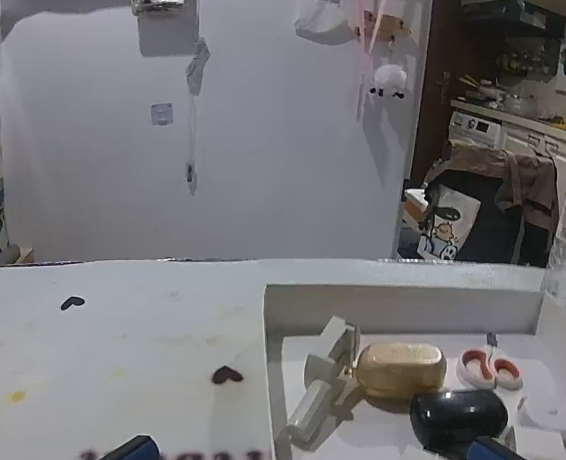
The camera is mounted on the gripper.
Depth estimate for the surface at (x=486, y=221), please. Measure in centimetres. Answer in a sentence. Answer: In this image, the depth of the surface at (x=486, y=221) is roughly 126.6 cm.
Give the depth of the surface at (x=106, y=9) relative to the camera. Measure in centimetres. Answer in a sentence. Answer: The distance between the lens and the surface at (x=106, y=9) is 104.1 cm.
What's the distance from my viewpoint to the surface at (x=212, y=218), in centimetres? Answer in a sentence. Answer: In this image, the depth of the surface at (x=212, y=218) is roughly 125.9 cm.
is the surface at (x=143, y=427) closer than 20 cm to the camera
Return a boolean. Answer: false
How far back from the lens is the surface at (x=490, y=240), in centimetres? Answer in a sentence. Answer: The distance between the lens and the surface at (x=490, y=240) is 128.8 cm.
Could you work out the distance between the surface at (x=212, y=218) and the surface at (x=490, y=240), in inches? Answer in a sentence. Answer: A straight line from the surface at (x=212, y=218) to the surface at (x=490, y=240) would be 31.5 in long.
